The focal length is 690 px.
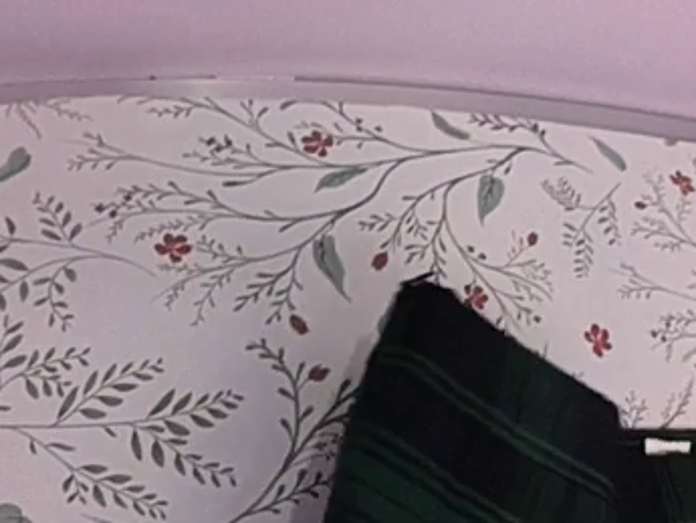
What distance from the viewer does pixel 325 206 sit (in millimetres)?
329

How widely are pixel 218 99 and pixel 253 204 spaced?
0.07 m

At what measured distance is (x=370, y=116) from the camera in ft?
1.19

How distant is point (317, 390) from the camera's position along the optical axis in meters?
0.29

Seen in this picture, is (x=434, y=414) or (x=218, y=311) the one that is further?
(x=218, y=311)

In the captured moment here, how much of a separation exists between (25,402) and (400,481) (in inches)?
6.01

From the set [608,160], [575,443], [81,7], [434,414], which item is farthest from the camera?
[608,160]

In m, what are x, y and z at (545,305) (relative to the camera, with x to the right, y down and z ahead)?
(0.099, 0.021, 0.334)

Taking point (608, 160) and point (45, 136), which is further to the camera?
point (608, 160)

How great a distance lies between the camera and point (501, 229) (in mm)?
349

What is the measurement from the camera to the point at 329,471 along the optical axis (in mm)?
272

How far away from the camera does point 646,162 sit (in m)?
0.41

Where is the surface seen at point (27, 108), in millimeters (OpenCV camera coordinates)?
(-160, -79, 316)

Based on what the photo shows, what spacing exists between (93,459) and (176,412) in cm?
3.9

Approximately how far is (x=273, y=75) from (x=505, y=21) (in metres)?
0.13

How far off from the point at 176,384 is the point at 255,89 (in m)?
0.16

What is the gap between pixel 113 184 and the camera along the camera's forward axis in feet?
1.01

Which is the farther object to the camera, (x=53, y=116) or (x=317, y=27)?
(x=317, y=27)

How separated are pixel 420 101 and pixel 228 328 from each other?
171 millimetres

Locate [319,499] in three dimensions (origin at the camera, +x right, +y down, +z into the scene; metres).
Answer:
(-0.012, 0.096, 0.266)

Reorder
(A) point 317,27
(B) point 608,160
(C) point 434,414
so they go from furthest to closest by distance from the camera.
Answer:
(B) point 608,160 > (A) point 317,27 > (C) point 434,414

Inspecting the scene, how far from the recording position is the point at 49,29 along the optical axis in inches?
12.11

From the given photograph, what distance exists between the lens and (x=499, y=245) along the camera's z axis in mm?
344
